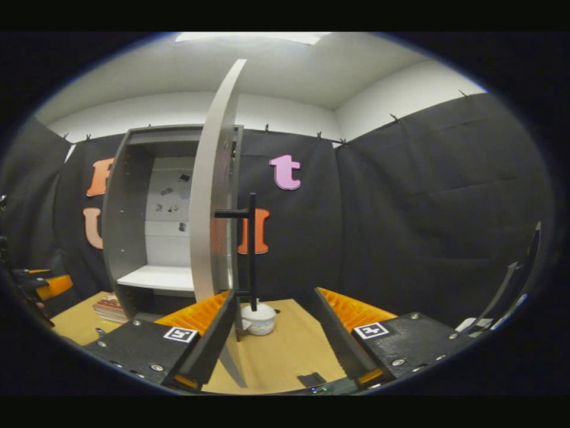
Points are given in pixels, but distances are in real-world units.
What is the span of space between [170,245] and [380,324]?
0.866m

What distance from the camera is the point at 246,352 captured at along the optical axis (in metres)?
0.341

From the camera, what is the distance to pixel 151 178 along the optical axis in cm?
67.3

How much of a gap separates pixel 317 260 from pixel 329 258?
83mm

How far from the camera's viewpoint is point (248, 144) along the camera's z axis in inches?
39.04

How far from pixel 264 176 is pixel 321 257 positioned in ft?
1.998

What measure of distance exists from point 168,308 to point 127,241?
0.374 m

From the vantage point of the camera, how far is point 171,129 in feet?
1.549

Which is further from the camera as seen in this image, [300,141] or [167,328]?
[300,141]

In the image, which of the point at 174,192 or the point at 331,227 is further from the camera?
the point at 331,227

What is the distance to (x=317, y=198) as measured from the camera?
40.82 inches

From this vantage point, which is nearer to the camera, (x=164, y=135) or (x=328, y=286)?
(x=164, y=135)

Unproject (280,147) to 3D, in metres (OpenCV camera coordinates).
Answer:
(-0.019, -0.462, 1.032)

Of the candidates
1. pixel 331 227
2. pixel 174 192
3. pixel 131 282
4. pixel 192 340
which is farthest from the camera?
pixel 331 227

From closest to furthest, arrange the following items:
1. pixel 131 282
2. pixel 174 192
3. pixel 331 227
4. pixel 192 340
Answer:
pixel 192 340 → pixel 131 282 → pixel 174 192 → pixel 331 227

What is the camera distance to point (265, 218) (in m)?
0.937

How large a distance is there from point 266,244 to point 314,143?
795 millimetres

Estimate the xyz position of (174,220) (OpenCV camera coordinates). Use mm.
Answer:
(-509, 23, 716)

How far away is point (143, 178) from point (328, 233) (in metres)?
1.016

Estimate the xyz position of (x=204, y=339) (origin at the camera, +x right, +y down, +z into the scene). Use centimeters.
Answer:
(-3.9, 7.1, 6.1)

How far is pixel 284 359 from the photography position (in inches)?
12.45

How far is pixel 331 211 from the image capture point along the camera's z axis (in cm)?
104.7

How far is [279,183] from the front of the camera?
995 millimetres
